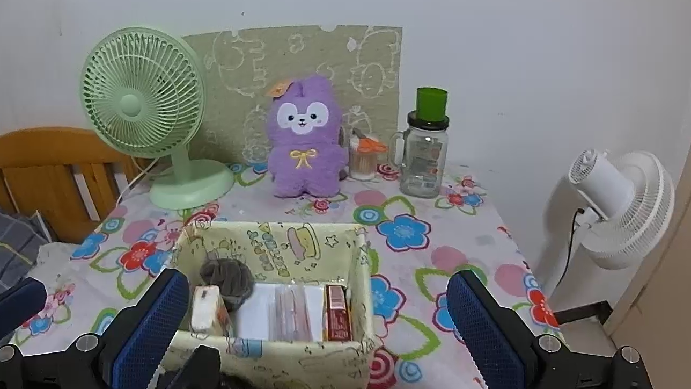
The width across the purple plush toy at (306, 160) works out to 4.8 inches.
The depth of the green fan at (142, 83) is 16.1 inches.
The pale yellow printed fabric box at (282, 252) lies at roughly 14.2 inches from the camera.
